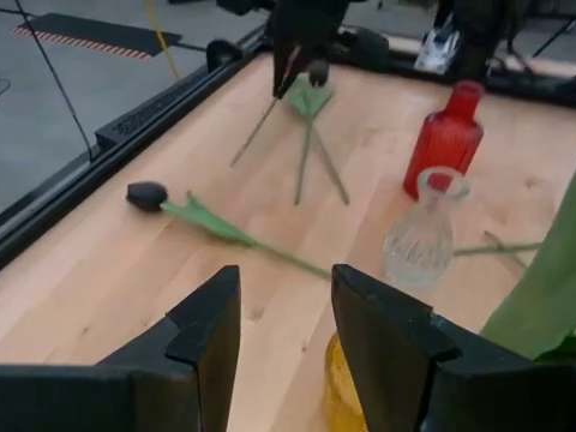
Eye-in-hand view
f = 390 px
> How far forward of the tool tip is the yellow vase, along the tool axis? Round it. Reply in plain English.
Ignoring sideways offset, the yellow vase is ahead of the fingertips along the gripper's pointing direction by 10 centimetres.
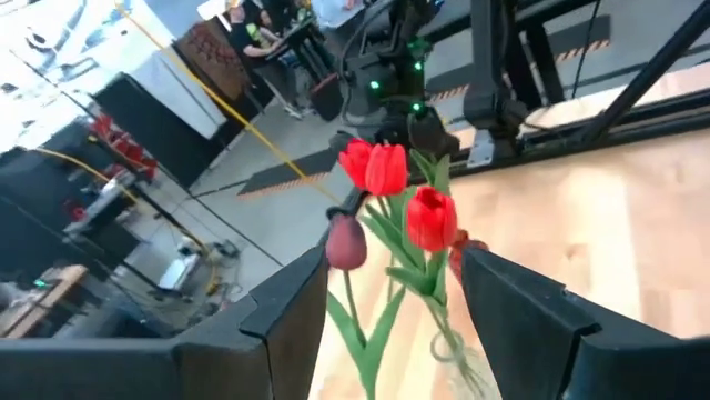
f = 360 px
> How far forward of the tool tip is the leaf located at (415, 281), along the tool axis? Round it. Reply in plain English.
Ignoring sideways offset, the leaf located at (415, 281) is ahead of the fingertips along the gripper's pointing direction by 15 centimetres.
